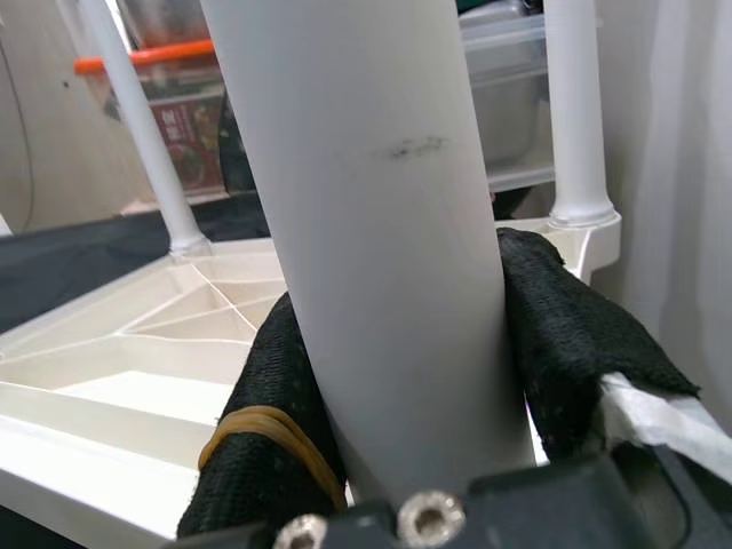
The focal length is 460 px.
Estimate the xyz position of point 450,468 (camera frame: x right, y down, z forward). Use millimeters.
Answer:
(13, 31, 72)

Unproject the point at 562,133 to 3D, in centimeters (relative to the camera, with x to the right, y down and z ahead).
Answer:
(20.3, -14.0, 48.1)

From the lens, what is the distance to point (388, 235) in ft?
0.201

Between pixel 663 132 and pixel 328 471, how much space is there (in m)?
0.487

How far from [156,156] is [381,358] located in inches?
25.56

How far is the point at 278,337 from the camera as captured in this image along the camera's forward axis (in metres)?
0.074

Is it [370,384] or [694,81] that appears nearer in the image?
[370,384]

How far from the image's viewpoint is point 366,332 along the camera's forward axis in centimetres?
6.4

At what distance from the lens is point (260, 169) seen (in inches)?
2.62

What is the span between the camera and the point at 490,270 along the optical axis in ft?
0.228

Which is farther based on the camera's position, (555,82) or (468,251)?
(555,82)

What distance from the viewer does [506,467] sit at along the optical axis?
7.8cm

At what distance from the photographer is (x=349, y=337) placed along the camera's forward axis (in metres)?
0.065

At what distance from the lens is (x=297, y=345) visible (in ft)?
0.241

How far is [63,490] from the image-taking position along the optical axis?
235mm

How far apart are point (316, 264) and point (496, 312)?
2.9 cm

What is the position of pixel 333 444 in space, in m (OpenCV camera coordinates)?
(-0.005, 0.027, 0.072)

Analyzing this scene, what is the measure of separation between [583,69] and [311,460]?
0.487 m

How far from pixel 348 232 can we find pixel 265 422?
0.027 metres

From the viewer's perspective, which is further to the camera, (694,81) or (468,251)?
(694,81)
